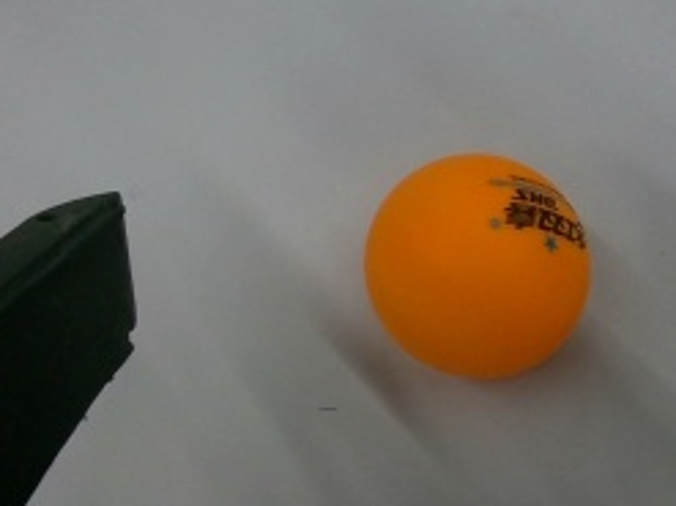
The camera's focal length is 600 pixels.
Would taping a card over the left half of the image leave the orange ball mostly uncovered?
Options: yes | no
yes
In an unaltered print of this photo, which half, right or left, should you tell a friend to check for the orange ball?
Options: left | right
right
